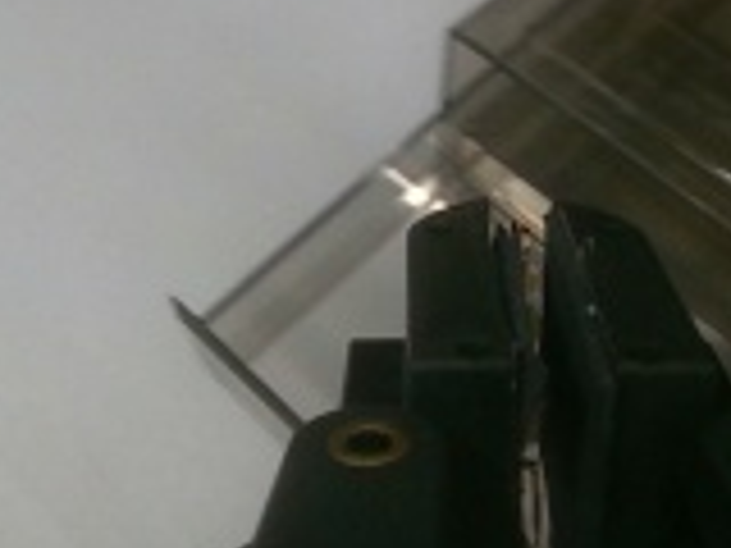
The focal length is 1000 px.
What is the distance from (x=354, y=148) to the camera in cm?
30.5

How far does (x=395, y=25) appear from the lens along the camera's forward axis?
0.328m

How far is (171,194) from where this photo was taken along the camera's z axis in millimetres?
296

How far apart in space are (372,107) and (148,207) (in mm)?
76

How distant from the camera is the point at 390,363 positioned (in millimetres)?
91

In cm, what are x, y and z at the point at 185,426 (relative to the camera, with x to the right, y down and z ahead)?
(-4.6, 4.0, 26.3)

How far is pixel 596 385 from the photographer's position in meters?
0.076

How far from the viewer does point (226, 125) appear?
0.308m

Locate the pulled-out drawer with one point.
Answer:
(340, 299)

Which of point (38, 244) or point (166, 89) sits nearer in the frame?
point (38, 244)

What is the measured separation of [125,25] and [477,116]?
0.176m

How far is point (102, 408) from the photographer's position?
0.265 metres

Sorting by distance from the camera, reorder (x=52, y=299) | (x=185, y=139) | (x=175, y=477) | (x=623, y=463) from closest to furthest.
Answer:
(x=623, y=463) → (x=175, y=477) → (x=52, y=299) → (x=185, y=139)

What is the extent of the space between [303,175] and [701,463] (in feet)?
0.782

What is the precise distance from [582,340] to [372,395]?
0.74 inches

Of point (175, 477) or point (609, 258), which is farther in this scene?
point (175, 477)

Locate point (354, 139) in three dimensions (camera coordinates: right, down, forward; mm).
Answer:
(-3, -42, 306)

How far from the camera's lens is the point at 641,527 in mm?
77
